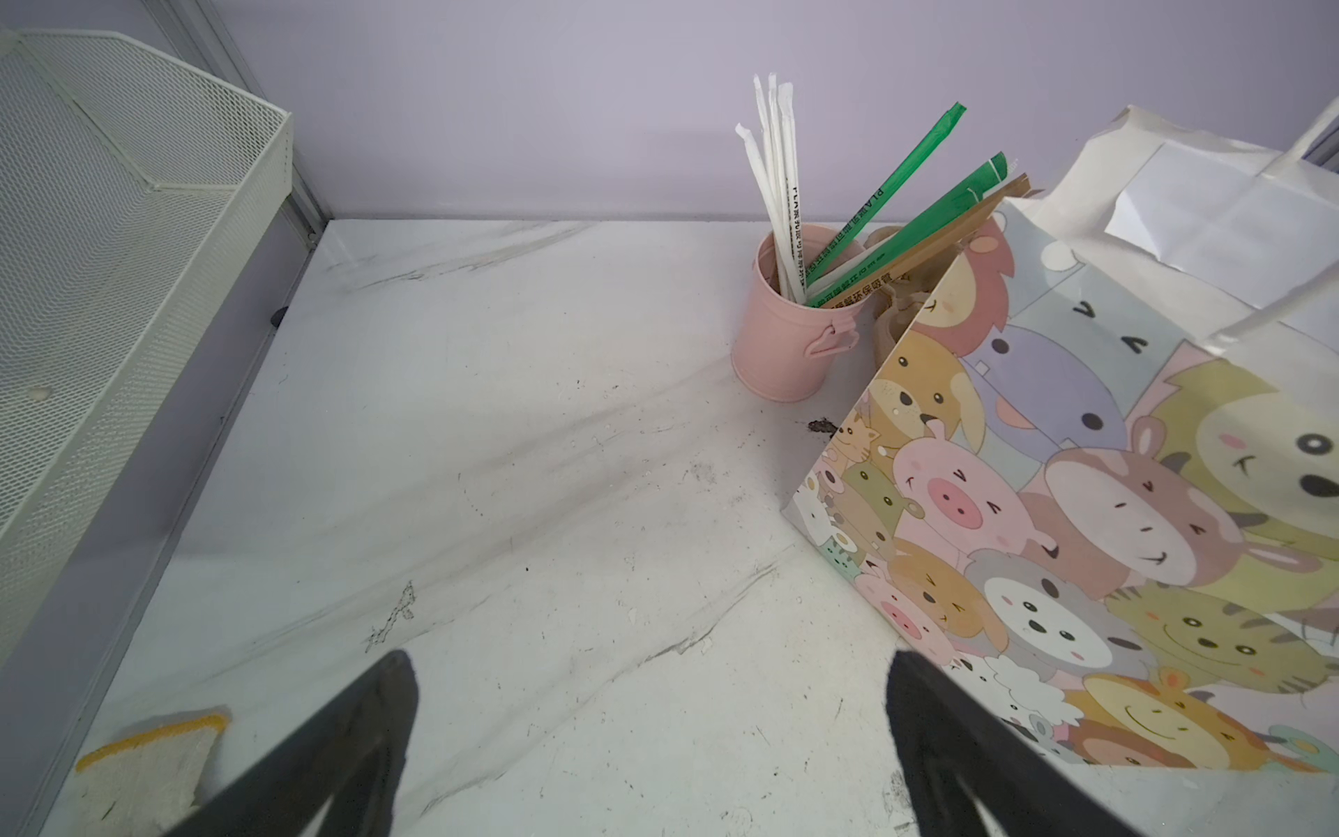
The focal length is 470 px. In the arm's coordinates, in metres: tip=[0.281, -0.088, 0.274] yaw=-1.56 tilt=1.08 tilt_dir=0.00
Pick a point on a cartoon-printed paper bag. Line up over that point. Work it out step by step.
Cartoon-printed paper bag: at (1067, 492)
Going straight down, the gripper lands at: (639, 742)
Gap right in the image ≈ 0.159 m
Gap up in the image ≈ 0.065 m
Image right, in the arm's axes = (cos(yaw), sin(yaw)) = (cos(-1.56), sin(-1.56)) = (0.011, -1.000)
Image up, in the arm's axes = (-sin(yaw), cos(yaw)) = (1.000, 0.011)
Move = gap right × image right + gap up × image up = 0.159 × (0.011, -1.000) + 0.065 × (1.000, 0.011) = (0.067, -0.158) m
Target = tip + move = (0.281, -0.088) + (0.067, -0.158) = (0.348, -0.246) m
Length of the move = √(0.067² + (-0.158)²) = 0.172 m
Already lined up (within 0.02 m)? 0.172 ≥ 0.02, so no
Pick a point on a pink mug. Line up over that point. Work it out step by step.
Pink mug: at (792, 338)
Going straight down, the gripper lands at: (639, 742)
Gap right in the image ≈ 0.117 m
Gap up in the image ≈ 0.246 m
Image right, in the arm's axes = (cos(yaw), sin(yaw)) = (cos(-1.56), sin(-1.56)) = (0.011, -1.000)
Image up, in the arm's axes = (-sin(yaw), cos(yaw)) = (1.000, 0.011)
Move = gap right × image right + gap up × image up = 0.117 × (0.011, -1.000) + 0.246 × (1.000, 0.011) = (0.247, -0.114) m
Target = tip + move = (0.281, -0.088) + (0.247, -0.114) = (0.528, -0.202) m
Length of the move = √(0.247² + (-0.114)²) = 0.272 m
Already lined up (within 0.02 m)? 0.272 ≥ 0.02, so no
